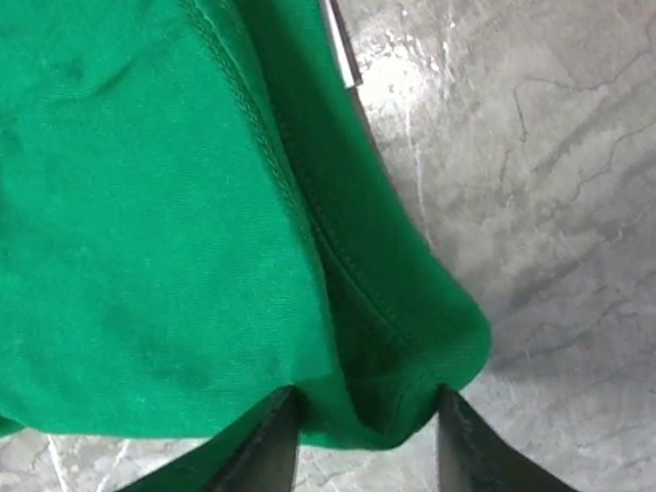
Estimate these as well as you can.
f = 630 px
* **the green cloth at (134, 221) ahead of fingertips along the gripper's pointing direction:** 4 centimeters
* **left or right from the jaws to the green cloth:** left
